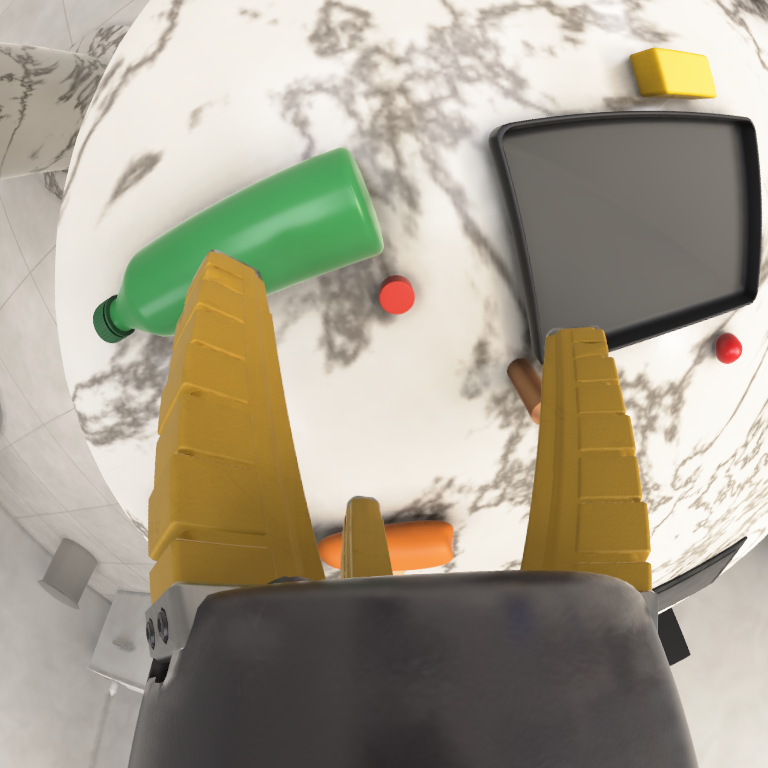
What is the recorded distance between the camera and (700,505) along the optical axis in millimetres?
359

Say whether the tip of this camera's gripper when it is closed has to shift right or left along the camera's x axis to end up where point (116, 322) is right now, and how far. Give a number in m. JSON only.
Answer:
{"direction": "left", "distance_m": 0.163}

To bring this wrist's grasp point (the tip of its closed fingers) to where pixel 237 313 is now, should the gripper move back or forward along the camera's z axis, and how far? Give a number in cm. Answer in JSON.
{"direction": "back", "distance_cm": 5.4}

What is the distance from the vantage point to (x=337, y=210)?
0.438ft

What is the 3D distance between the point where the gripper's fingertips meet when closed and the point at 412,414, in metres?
0.12

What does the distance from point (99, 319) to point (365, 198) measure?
17.3cm

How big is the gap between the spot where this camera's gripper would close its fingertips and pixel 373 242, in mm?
64

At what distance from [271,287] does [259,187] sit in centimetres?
4.8

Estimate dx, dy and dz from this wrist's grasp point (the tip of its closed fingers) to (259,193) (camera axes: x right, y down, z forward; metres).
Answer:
(-0.057, -0.084, 0.000)

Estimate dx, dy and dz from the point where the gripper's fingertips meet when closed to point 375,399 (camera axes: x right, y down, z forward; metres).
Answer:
(-0.009, 0.008, 0.114)

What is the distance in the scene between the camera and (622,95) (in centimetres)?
13.6

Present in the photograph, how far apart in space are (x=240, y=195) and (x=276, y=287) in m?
0.05

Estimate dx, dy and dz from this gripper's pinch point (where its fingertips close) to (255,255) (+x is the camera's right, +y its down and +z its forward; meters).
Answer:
(-0.058, -0.057, 0.007)

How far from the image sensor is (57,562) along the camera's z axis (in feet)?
5.62

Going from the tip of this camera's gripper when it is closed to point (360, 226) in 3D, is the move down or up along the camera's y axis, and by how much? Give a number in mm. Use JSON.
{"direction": "up", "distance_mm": 66}

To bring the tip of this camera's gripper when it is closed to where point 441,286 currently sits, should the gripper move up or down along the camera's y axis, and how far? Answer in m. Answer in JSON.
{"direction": "up", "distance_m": 0.060}

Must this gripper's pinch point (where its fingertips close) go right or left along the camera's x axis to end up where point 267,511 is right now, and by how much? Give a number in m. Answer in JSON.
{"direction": "left", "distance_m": 0.021}

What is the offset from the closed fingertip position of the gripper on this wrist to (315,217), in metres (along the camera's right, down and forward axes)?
(-0.031, -0.069, -0.001)

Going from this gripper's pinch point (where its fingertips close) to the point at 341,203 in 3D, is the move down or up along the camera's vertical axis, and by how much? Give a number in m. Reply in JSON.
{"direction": "up", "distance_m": 0.074}

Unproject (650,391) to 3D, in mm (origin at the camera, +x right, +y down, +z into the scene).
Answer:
(225, 6, 251)
